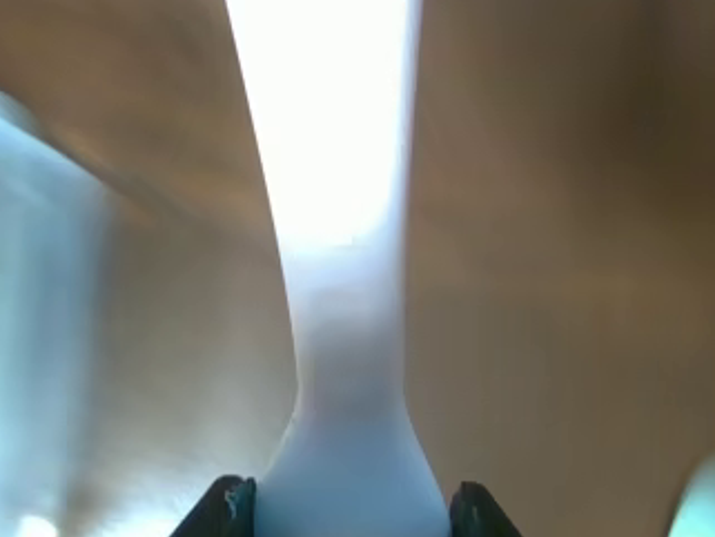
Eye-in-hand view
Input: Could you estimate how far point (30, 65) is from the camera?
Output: I'd say 287mm.
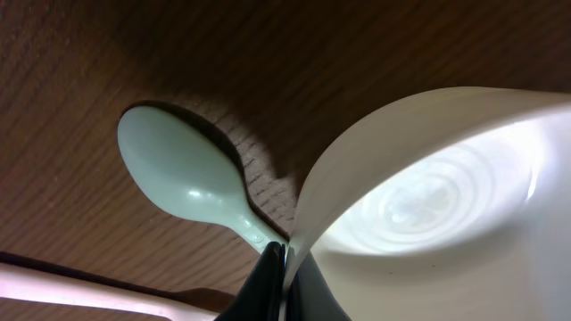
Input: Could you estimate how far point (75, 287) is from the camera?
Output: I'd say 141mm.
